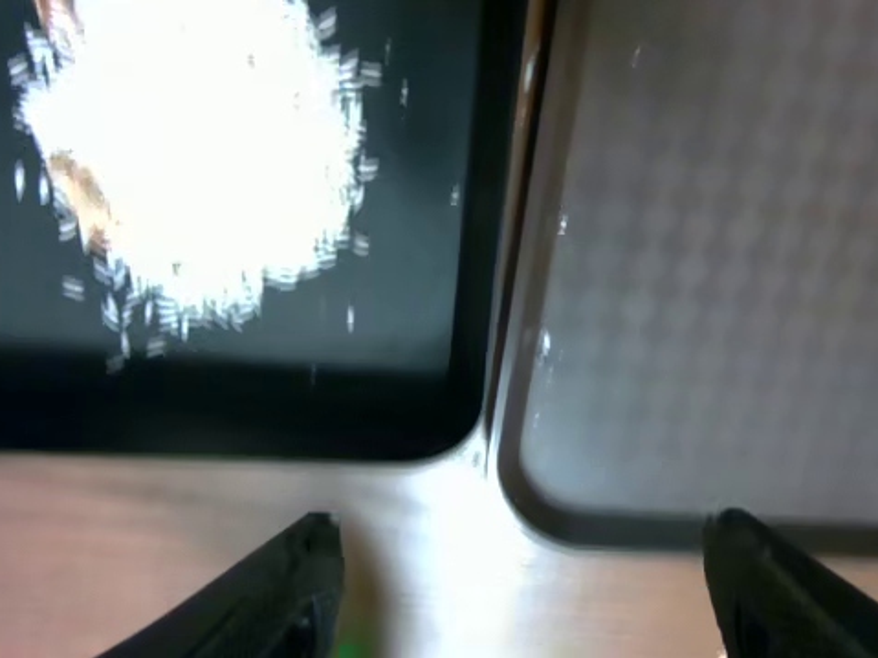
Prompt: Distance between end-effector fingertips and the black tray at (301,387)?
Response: 15.1 centimeters

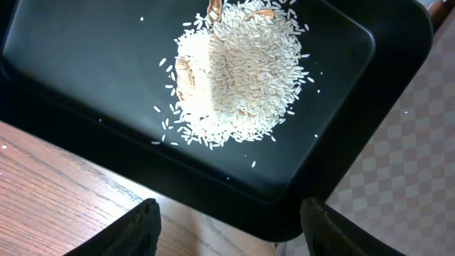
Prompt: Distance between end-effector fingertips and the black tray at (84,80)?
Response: 15.4 centimeters

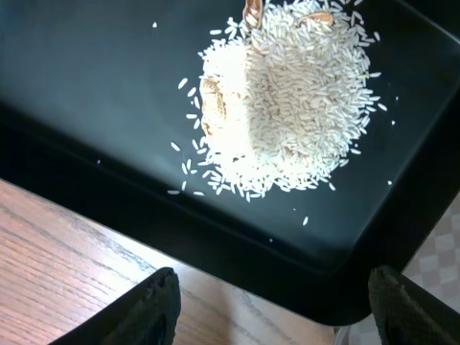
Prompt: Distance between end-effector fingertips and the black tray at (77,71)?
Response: 16.0 centimeters

